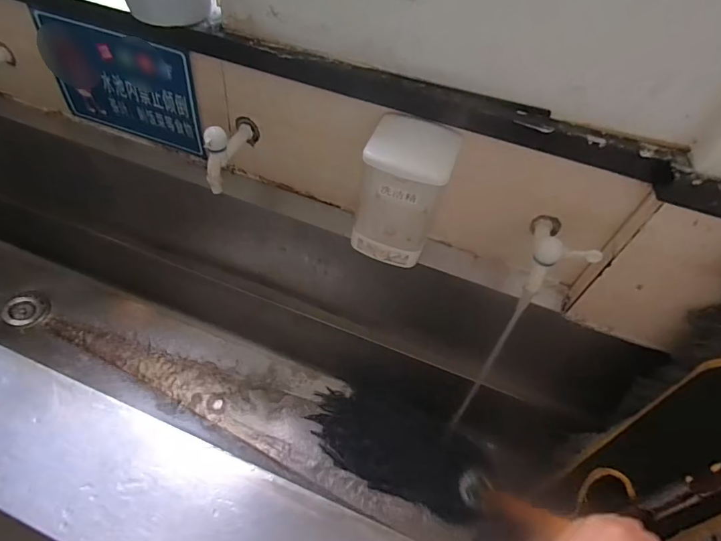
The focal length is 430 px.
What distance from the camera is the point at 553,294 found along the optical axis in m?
0.717

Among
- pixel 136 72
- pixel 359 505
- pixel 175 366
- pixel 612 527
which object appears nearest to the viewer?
pixel 612 527

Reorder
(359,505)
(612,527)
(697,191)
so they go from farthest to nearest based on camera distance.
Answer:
1. (359,505)
2. (697,191)
3. (612,527)

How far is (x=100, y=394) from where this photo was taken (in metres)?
0.737

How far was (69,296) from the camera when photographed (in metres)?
1.081

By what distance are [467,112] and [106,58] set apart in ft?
1.926

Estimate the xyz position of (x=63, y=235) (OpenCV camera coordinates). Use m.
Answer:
(-0.728, -0.086, 1.010)

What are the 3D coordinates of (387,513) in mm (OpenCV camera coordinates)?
(52, 484, 871)

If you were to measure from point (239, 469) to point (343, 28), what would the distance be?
664 mm

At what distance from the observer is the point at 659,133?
538mm

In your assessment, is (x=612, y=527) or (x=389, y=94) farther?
(x=389, y=94)

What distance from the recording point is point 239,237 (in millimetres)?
868

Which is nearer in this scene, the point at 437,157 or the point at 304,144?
the point at 437,157

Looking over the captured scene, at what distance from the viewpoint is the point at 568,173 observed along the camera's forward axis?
24.27 inches

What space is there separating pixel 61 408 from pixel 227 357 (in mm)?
385

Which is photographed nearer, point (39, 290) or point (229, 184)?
point (229, 184)

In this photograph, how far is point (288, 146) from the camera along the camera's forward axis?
70.8 centimetres

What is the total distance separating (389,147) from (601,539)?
455mm

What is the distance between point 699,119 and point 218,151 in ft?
1.958

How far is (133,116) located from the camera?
29.89 inches

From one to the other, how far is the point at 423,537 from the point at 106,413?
2.087 ft

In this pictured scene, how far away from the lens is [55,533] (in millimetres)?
588

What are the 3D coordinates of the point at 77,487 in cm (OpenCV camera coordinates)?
(-43.1, 32.9, 63.0)
